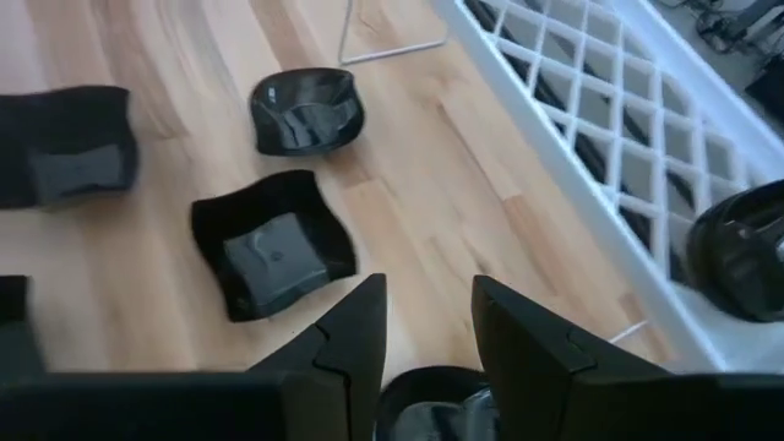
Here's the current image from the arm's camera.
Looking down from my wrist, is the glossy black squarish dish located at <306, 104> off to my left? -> Yes.
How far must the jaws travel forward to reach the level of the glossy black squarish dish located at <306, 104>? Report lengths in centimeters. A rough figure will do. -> 24 centimeters or so.
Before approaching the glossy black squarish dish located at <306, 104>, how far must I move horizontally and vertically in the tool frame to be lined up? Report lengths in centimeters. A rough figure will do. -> Shift 8 centimeters left and 3 centimeters up.
